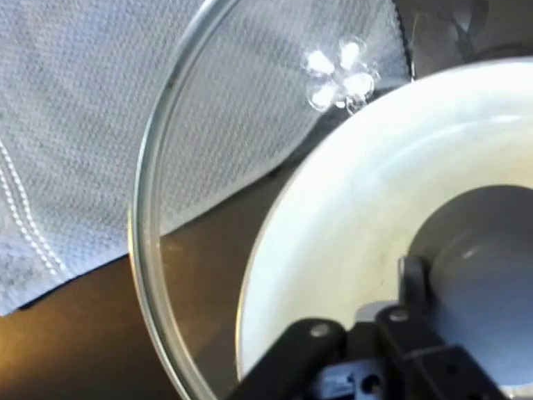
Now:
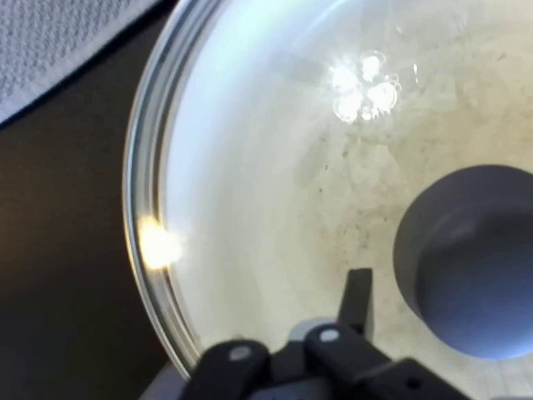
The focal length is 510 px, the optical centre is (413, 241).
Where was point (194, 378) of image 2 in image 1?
on the gripper
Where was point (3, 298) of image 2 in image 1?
[98, 393]
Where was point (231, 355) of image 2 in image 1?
on the gripper
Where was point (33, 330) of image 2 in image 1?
out of view
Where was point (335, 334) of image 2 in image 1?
on the gripper
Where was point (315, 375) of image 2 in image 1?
on the gripper
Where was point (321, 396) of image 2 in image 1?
on the gripper
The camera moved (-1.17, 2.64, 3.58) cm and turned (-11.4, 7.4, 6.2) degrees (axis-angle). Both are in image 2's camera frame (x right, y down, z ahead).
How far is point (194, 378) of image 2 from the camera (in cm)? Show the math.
Match in image 1: it moves with the camera, so can't triangulate
Estimated depth ≈ 10.0 cm
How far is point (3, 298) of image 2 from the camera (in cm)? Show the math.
Match in image 1: (98, 393)
Lens distortion: small
Without the rotation = (98, 393) rotated by (11.4, -7.4, -6.2) degrees = (31, 334)
Parallax in y = 334 − 298 = 36 px
Pixels from centre = 334 − 241 = 93 px
Depth = (focal length × move down − pixels from centre × move ahead) / parallax = (510 × 2.64 − 93 × 3.58) / 36 = (1346.4 − 332.94) / 36 = 1013.46 / 36 = 28.2 cm
